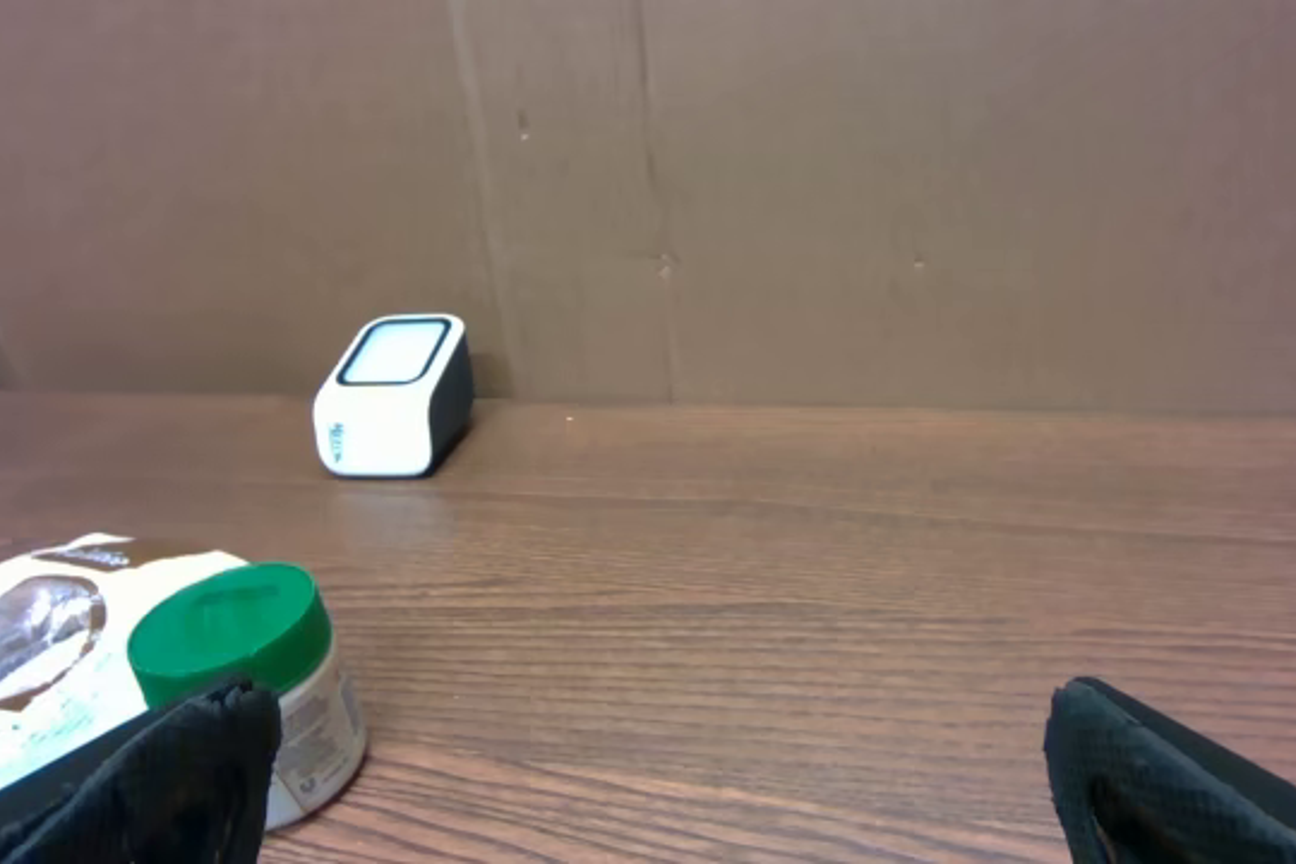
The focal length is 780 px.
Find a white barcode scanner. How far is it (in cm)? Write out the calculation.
Position in the image: (392, 399)
Opposite edges: (318, 396), (471, 396)
Apparent size = 471 − 318 = 153 px
Actual size ≈ 11.1 cm
Distance from the camera = focal length × actual size ÷ apparent size = 780 × 11.1 ÷ 153 = 56.6 cm
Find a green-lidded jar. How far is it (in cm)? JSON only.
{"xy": [243, 625], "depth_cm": 28.6}
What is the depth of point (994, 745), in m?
0.314
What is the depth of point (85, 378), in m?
0.850
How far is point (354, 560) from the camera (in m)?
0.475
